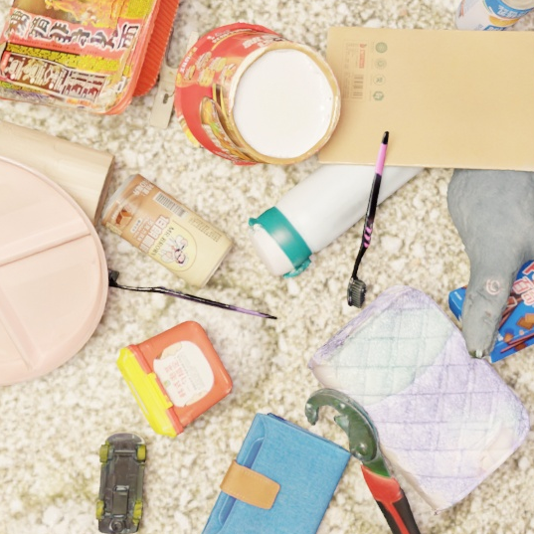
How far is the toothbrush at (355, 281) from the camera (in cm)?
86.8
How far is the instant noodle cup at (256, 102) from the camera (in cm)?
83.8
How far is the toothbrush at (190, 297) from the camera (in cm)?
87.7
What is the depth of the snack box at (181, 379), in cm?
83.8
